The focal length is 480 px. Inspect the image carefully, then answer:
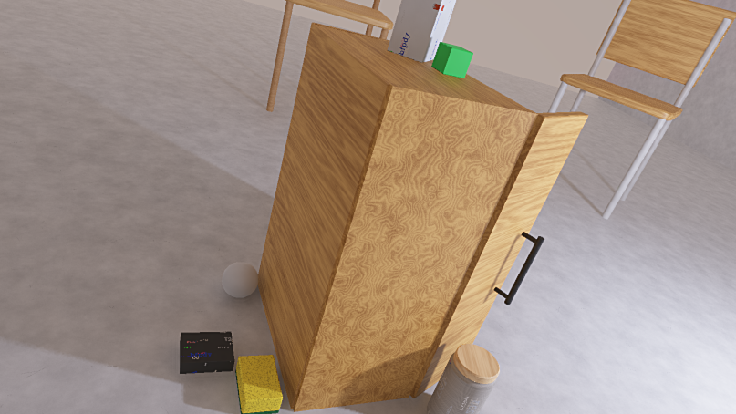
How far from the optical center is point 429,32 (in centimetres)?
70.5

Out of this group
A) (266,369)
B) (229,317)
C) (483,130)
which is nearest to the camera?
(483,130)

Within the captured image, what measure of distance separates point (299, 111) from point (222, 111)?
1.14 meters

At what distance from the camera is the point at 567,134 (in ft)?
2.31

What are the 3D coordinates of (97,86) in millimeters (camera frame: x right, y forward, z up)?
(-971, 1713, 433)

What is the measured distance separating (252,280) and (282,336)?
0.15 metres

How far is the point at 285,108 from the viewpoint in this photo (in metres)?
2.08

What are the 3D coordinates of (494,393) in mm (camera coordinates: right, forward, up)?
(242, 913, -356)

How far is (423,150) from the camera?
57.9 cm

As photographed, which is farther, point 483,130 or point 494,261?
point 494,261

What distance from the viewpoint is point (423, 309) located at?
2.403 feet

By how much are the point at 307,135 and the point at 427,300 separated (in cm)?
31.7

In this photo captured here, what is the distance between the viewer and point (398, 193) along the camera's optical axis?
59.9cm

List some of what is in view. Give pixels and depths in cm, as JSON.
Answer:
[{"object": "ball", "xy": [240, 279], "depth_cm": 90.8}, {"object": "block", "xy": [451, 59], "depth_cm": 68.0}, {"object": "jar", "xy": [462, 389], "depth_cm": 74.8}, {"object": "box", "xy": [206, 352], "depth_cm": 77.3}]

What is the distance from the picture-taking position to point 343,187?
2.026 feet

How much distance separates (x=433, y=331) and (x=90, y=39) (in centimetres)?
219.1

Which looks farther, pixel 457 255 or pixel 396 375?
pixel 396 375

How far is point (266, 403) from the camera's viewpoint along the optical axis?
2.361ft
